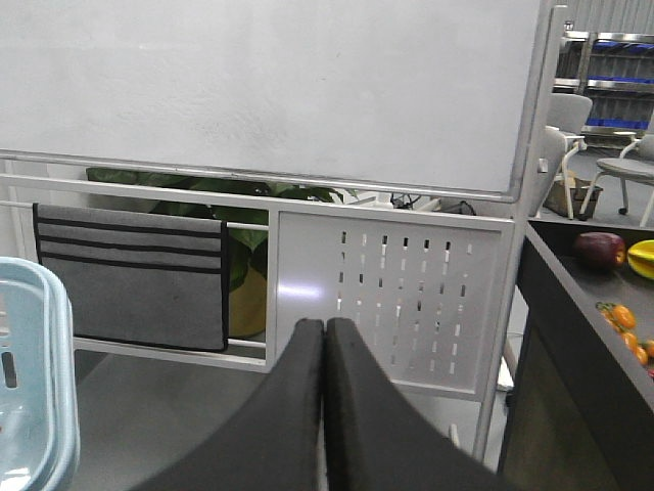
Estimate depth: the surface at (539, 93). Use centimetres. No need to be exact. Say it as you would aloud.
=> Eighty-four centimetres.
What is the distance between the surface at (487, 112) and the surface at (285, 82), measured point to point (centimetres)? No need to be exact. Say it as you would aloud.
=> Thirty-five centimetres.
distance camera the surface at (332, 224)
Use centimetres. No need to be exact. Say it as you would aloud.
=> Ninety-seven centimetres.
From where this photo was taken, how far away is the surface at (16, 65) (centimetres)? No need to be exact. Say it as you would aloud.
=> Ninety-six centimetres.
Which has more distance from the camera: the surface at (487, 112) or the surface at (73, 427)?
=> The surface at (487, 112).
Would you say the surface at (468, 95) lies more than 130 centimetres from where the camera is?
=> Nope.
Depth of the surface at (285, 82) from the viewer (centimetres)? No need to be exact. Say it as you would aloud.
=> Ninety centimetres.
